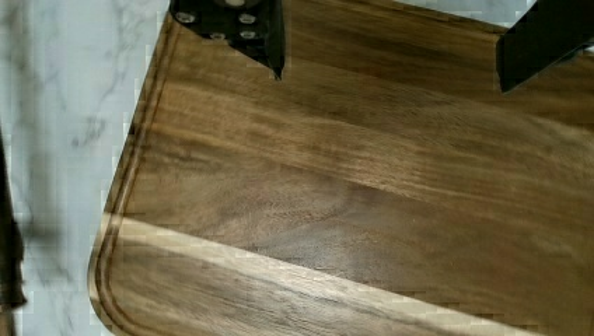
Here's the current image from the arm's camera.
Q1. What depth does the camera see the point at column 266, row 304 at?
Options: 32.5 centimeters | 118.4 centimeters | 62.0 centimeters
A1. 32.5 centimeters

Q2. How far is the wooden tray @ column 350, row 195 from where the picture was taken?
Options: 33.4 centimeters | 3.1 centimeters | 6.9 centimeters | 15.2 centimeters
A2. 33.4 centimeters

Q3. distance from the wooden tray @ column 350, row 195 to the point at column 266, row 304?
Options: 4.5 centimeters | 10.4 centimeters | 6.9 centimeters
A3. 10.4 centimeters

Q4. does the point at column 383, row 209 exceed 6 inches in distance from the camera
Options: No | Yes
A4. Yes

